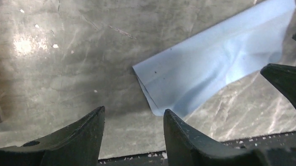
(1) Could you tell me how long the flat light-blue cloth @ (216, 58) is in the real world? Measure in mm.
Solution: 143 mm.
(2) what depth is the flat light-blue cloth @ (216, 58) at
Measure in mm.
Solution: 159 mm.
